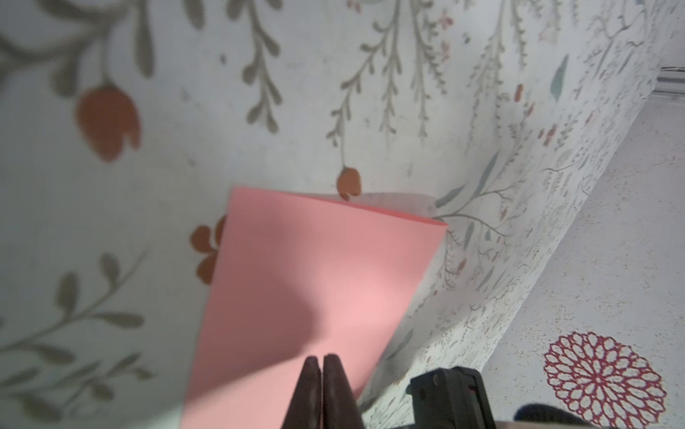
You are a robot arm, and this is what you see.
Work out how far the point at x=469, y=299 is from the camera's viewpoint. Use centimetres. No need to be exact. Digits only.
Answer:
25
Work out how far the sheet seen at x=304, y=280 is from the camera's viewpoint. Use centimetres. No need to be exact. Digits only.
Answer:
8
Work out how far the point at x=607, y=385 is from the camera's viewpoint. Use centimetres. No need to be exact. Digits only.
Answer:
57
